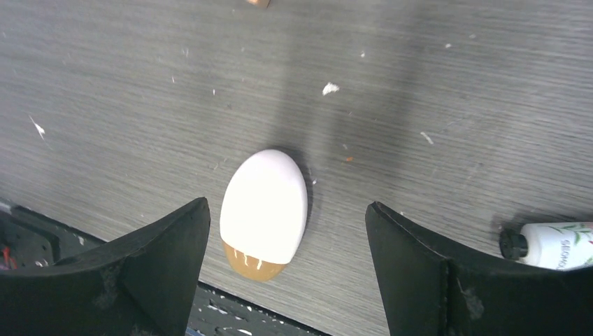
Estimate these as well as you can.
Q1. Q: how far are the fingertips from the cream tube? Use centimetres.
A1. Roughly 14.1cm

